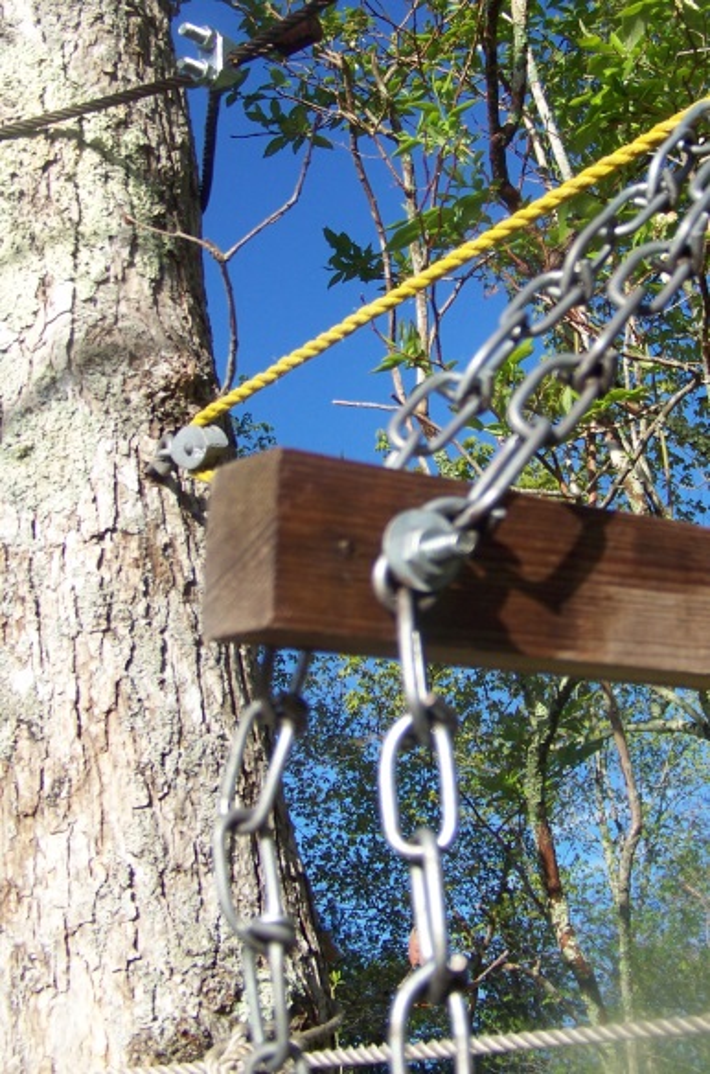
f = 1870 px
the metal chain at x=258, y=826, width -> 3.0 cm
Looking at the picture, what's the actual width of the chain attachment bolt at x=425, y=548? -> 4.2 cm
